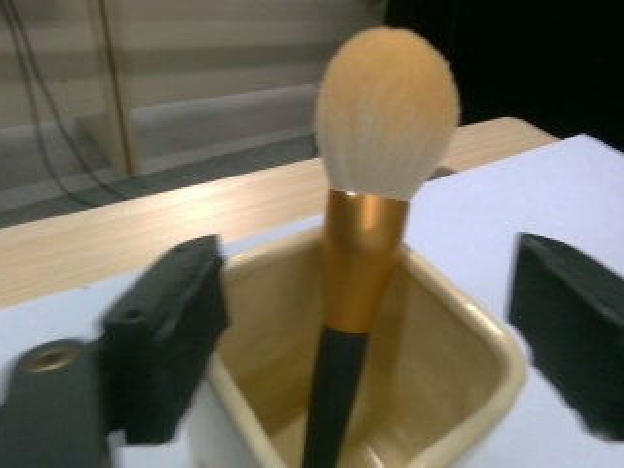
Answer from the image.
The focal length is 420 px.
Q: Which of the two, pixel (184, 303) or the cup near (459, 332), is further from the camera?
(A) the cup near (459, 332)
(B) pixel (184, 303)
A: (A) the cup near (459, 332)
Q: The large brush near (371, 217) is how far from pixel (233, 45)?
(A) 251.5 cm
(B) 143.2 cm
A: (B) 143.2 cm
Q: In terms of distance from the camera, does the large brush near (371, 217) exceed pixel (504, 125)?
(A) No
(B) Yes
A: (A) No
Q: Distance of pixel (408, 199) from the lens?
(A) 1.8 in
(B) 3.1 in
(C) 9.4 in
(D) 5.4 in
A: (D) 5.4 in
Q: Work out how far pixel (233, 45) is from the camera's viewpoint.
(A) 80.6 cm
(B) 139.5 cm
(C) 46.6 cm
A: (B) 139.5 cm
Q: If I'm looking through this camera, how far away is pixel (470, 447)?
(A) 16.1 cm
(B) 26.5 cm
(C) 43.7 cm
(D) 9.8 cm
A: (D) 9.8 cm
